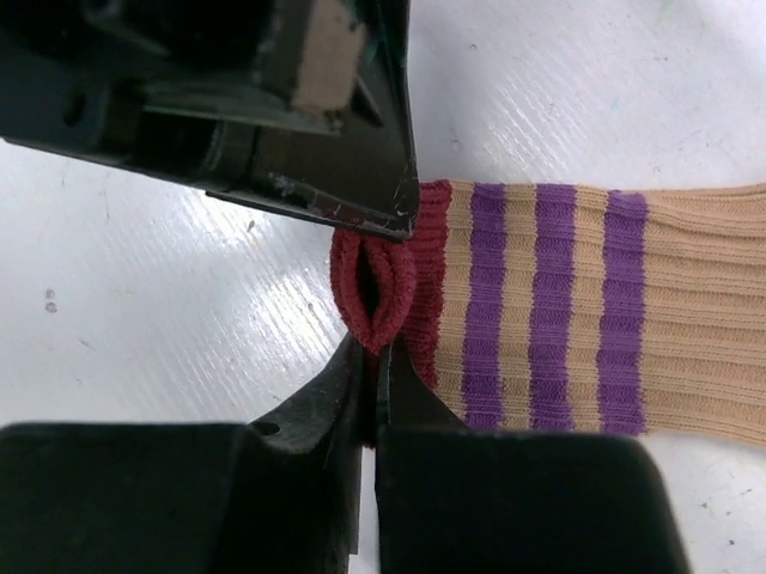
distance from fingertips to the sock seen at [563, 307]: 6 centimeters
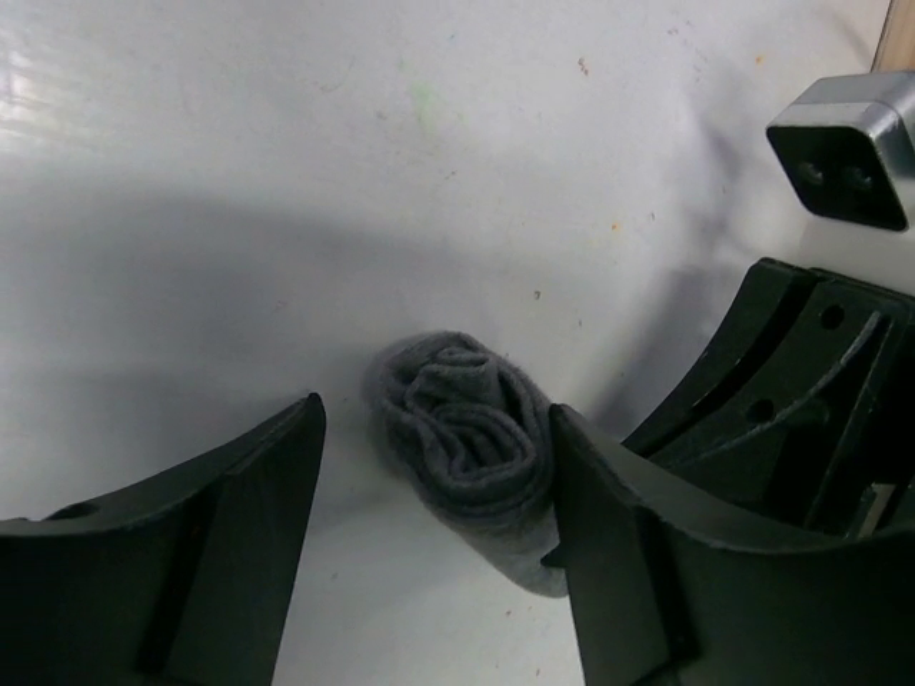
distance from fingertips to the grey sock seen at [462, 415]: 1 centimeter
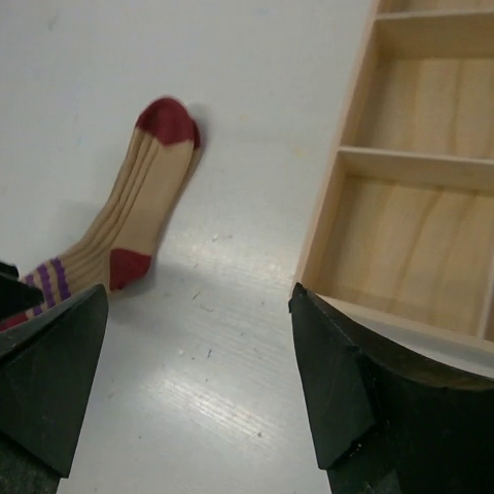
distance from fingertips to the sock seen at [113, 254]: 27 centimeters
